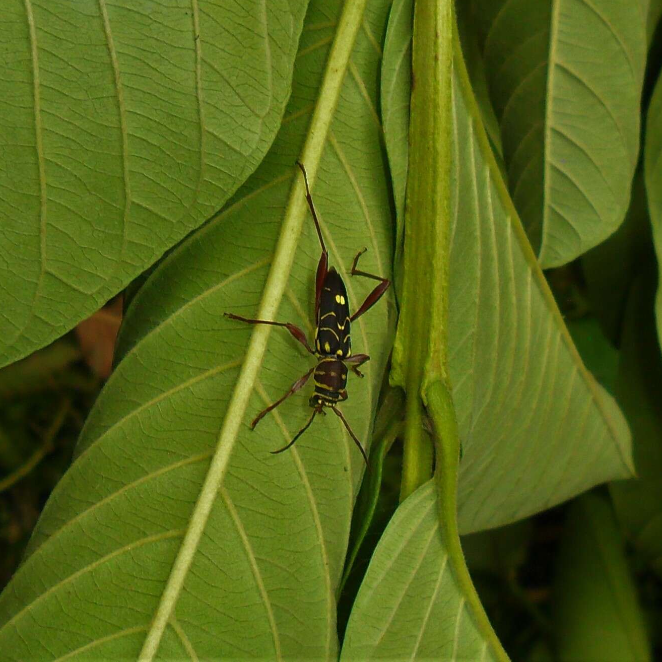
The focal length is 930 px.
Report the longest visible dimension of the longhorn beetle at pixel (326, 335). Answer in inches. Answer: about 1.1 in
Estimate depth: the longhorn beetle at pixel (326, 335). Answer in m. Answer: about 0.096 m
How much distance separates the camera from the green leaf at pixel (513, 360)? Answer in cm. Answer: about 10.2 cm
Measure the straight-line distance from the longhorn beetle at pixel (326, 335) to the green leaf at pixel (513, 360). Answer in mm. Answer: about 22 mm
